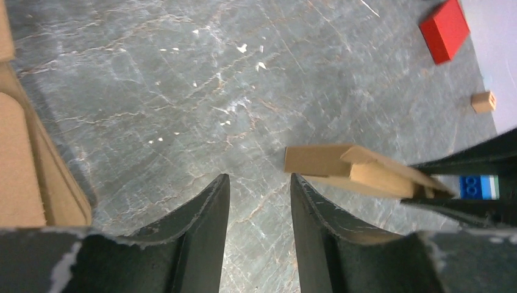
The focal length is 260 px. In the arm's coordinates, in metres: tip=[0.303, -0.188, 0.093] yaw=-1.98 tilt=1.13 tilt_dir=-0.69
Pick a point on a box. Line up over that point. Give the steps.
Box: at (345, 166)
Going straight down, the gripper lands at: (208, 184)
Error right in the image ~ 0.083 m
Error up in the image ~ 0.012 m
Image right, in the arm's axes = (cos(yaw), sin(yaw)) = (cos(-1.98), sin(-1.98)) = (-0.398, -0.917)
Image up, in the arm's axes = (-sin(yaw), cos(yaw)) = (0.917, -0.398)
Move = error right * image right + error up * image up = 0.083 * (-0.398, -0.917) + 0.012 * (0.917, -0.398) = (-0.022, -0.081) m
Target = tip + move = (0.303, -0.188) + (-0.022, -0.081) = (0.281, -0.269) m
Length of the move = sqrt((-0.022)**2 + (-0.081)**2) = 0.084 m
Lined up before moving (within 0.02 m)? 0.084 >= 0.02, so no
